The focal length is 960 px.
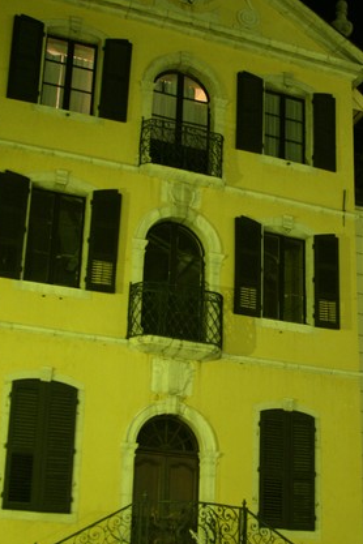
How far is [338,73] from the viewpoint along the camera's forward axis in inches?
780

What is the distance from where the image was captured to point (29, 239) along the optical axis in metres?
16.2

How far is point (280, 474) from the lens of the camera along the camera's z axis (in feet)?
53.5

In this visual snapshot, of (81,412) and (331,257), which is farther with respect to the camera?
(331,257)

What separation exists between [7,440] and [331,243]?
23.5 ft

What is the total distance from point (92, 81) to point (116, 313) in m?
4.44

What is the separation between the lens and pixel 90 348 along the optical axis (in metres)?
15.8

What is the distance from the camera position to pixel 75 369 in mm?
15545

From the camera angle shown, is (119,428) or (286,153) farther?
(286,153)

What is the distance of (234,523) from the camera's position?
15450 millimetres

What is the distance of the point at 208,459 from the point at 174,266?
3.53 m

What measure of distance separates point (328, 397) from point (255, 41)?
279 inches

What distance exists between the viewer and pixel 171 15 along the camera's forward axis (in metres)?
18.5

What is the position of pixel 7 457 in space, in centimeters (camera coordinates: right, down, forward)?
(-265, 282, 1464)

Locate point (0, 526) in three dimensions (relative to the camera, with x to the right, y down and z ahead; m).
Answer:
(-2.69, 3.78, 14.23)

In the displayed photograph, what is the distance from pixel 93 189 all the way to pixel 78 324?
2456 millimetres

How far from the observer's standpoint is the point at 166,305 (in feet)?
53.3

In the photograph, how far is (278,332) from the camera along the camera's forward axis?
1722 centimetres

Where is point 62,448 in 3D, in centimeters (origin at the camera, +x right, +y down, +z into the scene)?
(-187, 275, 1501)

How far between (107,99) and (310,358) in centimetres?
585
